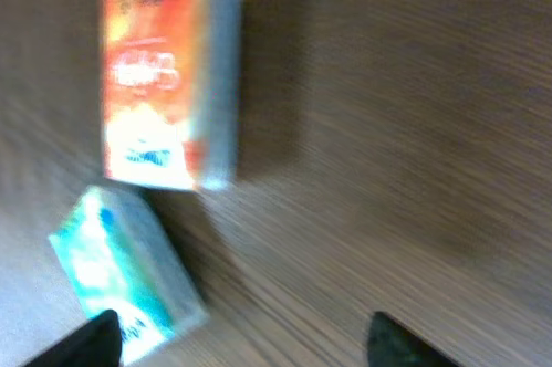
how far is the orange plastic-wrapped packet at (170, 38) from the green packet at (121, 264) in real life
around 9 cm
